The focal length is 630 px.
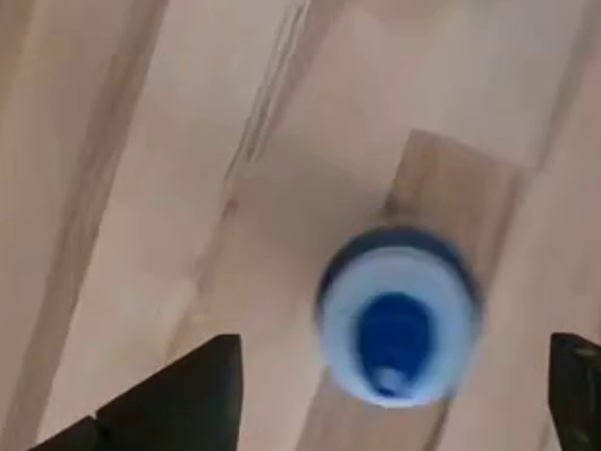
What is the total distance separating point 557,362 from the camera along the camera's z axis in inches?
3.86

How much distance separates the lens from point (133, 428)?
71 mm

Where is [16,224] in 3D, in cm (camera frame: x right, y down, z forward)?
(-9.7, 0.0, 22.2)

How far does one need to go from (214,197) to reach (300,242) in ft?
0.105

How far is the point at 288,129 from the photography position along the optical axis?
205mm

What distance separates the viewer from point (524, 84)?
191 mm

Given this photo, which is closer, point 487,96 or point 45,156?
point 487,96

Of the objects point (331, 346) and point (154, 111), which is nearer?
point (331, 346)

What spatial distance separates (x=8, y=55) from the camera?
0.219 metres

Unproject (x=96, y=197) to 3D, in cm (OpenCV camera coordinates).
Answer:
(-6.8, -0.9, 21.7)

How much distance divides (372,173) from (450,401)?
0.079 meters

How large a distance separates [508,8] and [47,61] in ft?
0.492

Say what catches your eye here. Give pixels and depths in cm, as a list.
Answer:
- blue-capped bottle (395,312): 10.5 cm

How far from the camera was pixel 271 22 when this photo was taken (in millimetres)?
203

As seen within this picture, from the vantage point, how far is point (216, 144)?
0.684 feet

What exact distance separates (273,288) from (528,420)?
0.308 ft

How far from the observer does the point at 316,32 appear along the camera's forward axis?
0.201m

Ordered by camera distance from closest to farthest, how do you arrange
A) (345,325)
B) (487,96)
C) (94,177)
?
(345,325)
(487,96)
(94,177)
